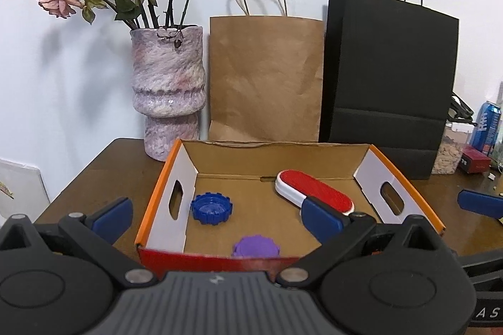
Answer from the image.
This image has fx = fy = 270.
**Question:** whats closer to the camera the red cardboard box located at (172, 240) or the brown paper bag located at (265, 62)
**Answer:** For the red cardboard box located at (172, 240) versus the brown paper bag located at (265, 62), closer to the camera is the red cardboard box.

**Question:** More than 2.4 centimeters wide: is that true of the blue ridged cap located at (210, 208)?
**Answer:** Yep.

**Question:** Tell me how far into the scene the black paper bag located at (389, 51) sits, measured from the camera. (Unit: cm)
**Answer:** From the lens, the black paper bag located at (389, 51) is about 35.2 centimeters away.

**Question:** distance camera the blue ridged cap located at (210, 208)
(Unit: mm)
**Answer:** The z-distance from the camera to the blue ridged cap located at (210, 208) is 335 millimeters.

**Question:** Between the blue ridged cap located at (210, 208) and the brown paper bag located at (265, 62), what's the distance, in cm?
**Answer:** As the crow flies, the blue ridged cap located at (210, 208) to the brown paper bag located at (265, 62) is 25.6 centimeters.

